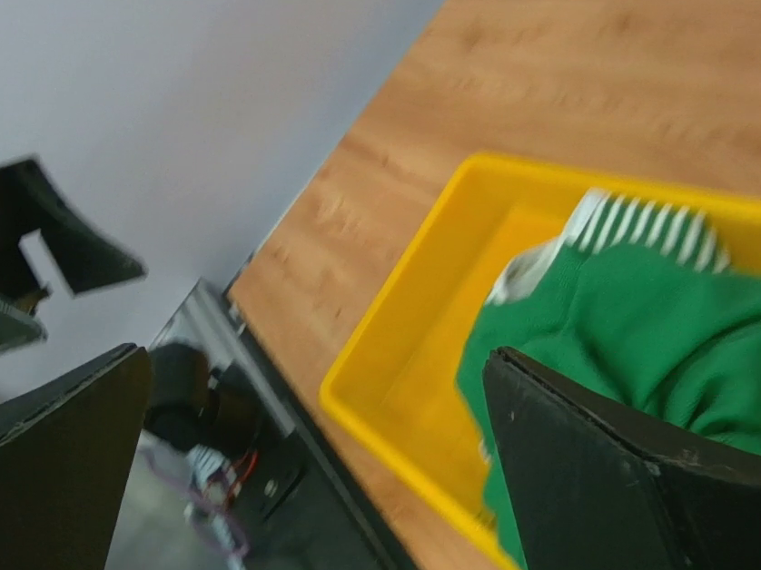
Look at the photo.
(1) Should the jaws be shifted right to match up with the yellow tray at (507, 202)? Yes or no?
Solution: yes
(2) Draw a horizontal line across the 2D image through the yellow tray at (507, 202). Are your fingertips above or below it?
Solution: The fingertips appear below the yellow tray at (507, 202) in the 2D image.
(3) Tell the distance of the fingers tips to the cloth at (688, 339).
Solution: Around 22.1 centimeters to the cloth at (688, 339).
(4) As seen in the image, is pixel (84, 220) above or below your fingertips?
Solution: In the image, pixel (84, 220) is above the fingertips.
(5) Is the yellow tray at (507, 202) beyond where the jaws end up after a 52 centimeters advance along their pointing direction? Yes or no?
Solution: no
